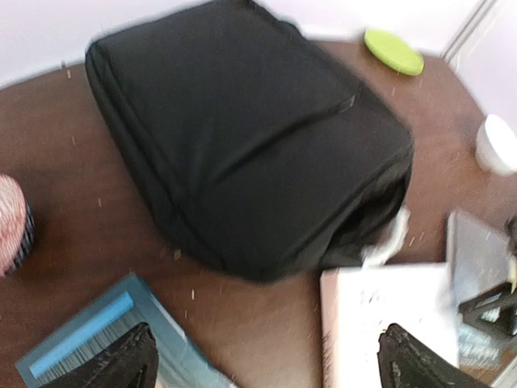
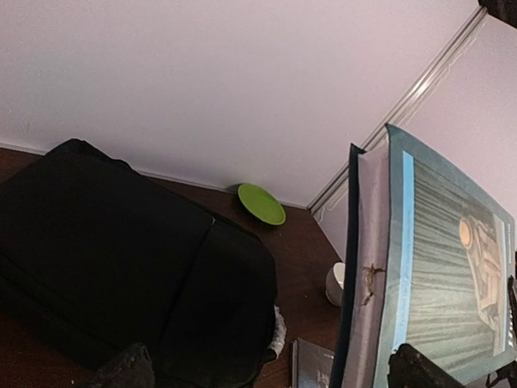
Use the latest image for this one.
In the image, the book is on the right.
